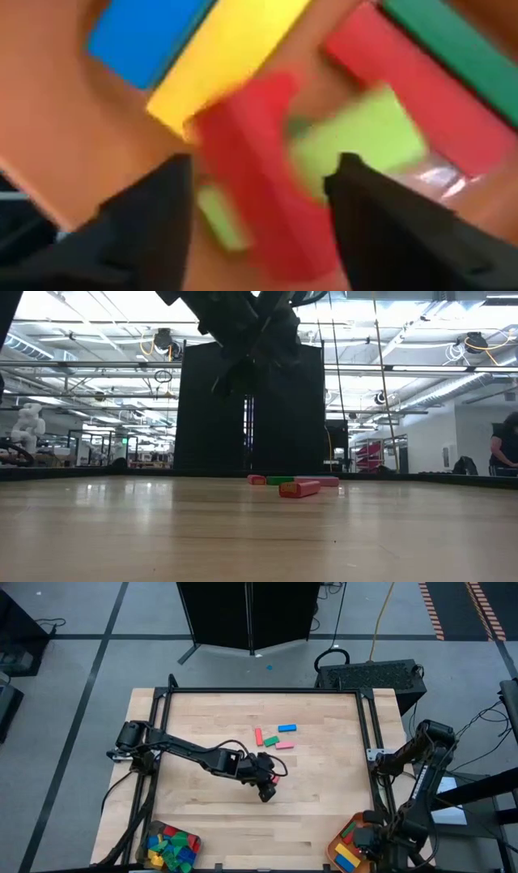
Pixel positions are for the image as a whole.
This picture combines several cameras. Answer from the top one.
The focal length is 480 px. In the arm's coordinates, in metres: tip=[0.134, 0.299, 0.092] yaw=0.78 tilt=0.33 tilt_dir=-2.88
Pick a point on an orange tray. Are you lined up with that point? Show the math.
Orange tray: at (11, 73)
Going straight down, the gripper lands at: (313, 91)
Error right in the picture ≈ -0.096 m
Error up in the picture ≈ 0.013 m
Picture right, in the arm's axes = (cos(yaw), sin(yaw)) = (cos(0.78), sin(0.78)) = (0.711, 0.703)
Picture up, in the arm's axes = (-sin(yaw), cos(yaw)) = (-0.703, 0.711)
Move = error right × picture right + error up × picture up = -0.096 × (0.711, 0.703) + 0.013 × (-0.703, 0.711) = (-0.077, -0.058) m
Target = tip + move = (0.134, 0.299) + (-0.077, -0.058) = (0.057, 0.241) m
Length of the move = √((-0.077)² + (-0.058)²) = 0.096 m
Lined up (within 0.02 m)? 0.096 ≥ 0.02, so no
